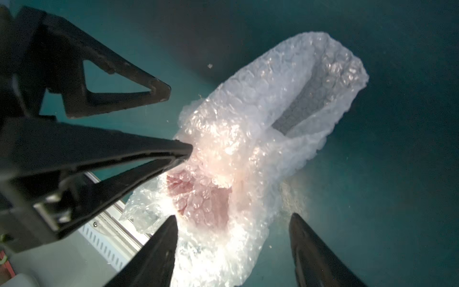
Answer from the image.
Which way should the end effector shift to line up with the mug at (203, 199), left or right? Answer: I'm going with left.
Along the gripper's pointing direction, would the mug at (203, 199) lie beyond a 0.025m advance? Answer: yes
